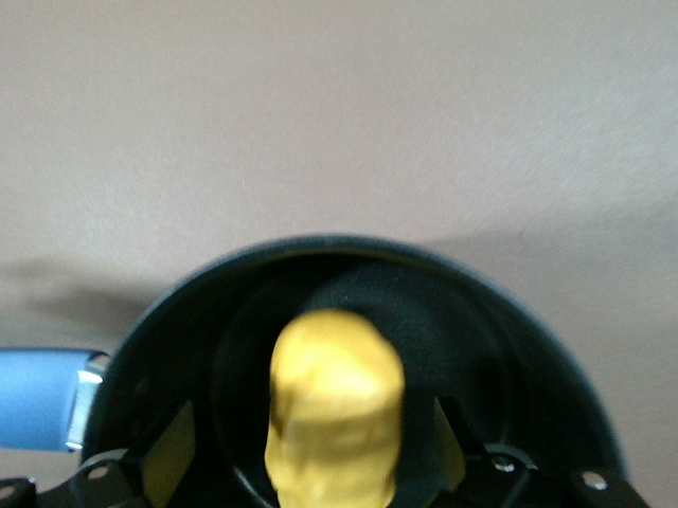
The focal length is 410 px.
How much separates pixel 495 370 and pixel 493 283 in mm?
42

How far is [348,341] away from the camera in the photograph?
0.156 m

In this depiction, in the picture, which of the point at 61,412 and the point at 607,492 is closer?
the point at 607,492

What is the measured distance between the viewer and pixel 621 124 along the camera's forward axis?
0.183 metres

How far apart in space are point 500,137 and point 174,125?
6.34 inches

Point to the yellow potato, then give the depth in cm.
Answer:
[337, 407], 14.9 cm

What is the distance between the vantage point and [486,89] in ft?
0.620

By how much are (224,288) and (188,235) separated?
59 millimetres

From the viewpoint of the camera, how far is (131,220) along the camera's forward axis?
0.215 metres

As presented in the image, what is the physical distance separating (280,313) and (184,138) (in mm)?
102

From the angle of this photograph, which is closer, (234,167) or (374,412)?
(374,412)

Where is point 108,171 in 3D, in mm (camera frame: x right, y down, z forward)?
(-123, -44, 215)

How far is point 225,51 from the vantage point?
203mm

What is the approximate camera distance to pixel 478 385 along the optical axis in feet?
0.639

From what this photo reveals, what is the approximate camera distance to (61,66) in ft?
0.704

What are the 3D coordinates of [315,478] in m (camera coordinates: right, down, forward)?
(-0.010, 0.084, 0.152)

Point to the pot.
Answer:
[350, 252]

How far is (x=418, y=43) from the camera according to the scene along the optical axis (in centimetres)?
19.2
